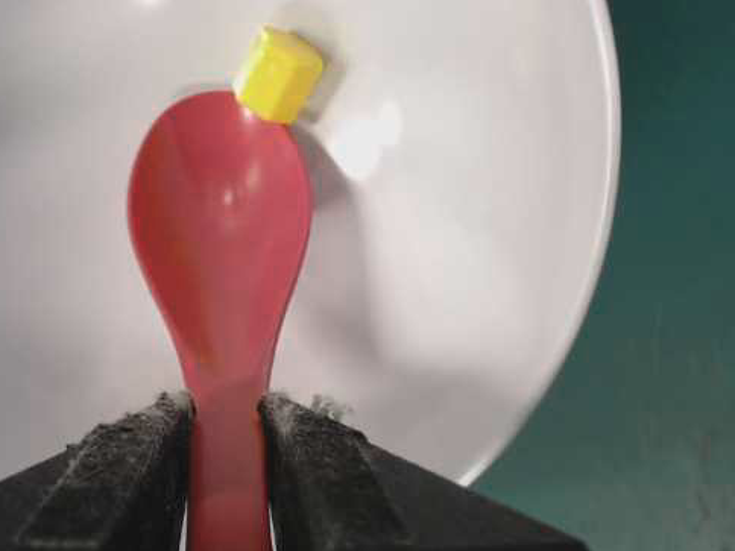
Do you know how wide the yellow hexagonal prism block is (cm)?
1.6 centimetres.
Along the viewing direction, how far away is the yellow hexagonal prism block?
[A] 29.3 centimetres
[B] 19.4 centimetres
B
